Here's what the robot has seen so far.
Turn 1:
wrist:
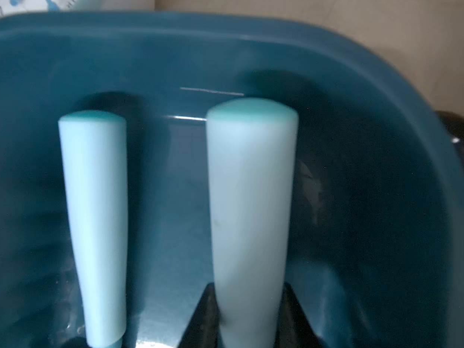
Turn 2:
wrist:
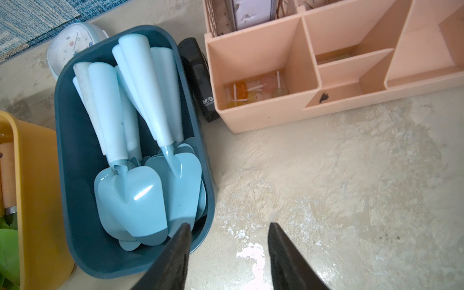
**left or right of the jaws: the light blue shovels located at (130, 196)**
Left.

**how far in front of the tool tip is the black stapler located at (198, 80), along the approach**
About 15.7 centimeters.

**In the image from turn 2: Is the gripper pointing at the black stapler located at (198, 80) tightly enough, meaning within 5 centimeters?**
No.

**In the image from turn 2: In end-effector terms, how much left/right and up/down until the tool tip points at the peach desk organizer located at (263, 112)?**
3.1 centimeters right and 4.3 centimeters up.

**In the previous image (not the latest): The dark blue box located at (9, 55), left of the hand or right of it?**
Left.

